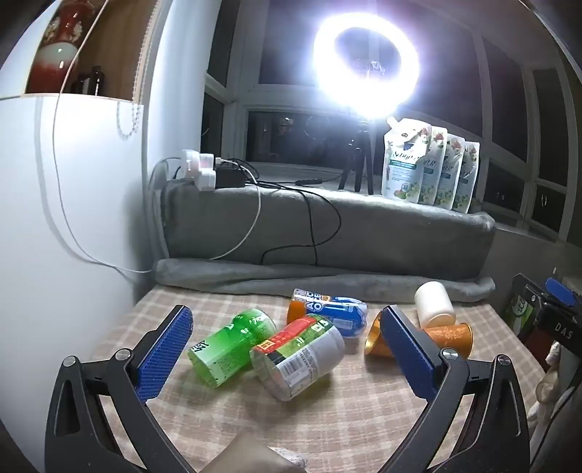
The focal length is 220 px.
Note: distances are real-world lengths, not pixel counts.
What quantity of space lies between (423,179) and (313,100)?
2.442ft

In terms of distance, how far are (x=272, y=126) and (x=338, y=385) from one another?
115.3 cm

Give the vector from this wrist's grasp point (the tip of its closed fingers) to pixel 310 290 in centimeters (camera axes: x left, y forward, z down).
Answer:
(-4.4, 28.5, 5.8)

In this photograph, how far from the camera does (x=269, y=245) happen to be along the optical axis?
1.448 feet

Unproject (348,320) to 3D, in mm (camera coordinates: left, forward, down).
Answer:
(-90, 307, 115)

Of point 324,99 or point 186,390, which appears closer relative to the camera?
point 186,390

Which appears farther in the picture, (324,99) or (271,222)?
(324,99)

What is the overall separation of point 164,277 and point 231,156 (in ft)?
2.706

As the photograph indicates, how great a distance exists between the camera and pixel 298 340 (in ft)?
0.760

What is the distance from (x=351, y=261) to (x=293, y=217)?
0.488 ft

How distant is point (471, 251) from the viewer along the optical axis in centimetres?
42.1

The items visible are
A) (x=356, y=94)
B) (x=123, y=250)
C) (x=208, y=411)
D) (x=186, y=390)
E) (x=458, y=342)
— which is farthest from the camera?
(x=356, y=94)

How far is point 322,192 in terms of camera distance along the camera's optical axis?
42.4 cm

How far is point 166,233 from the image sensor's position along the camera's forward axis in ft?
1.445

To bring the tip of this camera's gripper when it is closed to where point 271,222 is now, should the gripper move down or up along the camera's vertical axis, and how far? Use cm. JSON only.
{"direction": "up", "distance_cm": 7.2}

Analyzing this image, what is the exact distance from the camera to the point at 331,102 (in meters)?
0.953

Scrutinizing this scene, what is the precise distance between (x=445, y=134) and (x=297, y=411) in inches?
26.01

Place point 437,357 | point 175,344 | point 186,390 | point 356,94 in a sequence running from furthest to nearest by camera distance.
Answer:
point 356,94, point 186,390, point 175,344, point 437,357

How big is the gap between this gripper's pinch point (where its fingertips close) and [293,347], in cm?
12.2

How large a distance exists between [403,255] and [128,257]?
58.4 centimetres

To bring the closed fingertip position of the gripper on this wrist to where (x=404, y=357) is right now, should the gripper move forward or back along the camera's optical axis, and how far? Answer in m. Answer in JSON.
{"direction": "back", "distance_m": 0.055}

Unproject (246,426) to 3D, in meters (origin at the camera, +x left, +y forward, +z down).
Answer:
(0.045, 0.184, 0.205)

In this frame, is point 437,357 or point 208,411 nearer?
point 437,357

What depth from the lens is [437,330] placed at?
26.5 cm

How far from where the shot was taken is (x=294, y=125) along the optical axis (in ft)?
3.473

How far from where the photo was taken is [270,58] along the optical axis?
877 mm

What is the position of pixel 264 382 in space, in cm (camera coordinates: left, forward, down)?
(2.9, 24.5, 17.8)
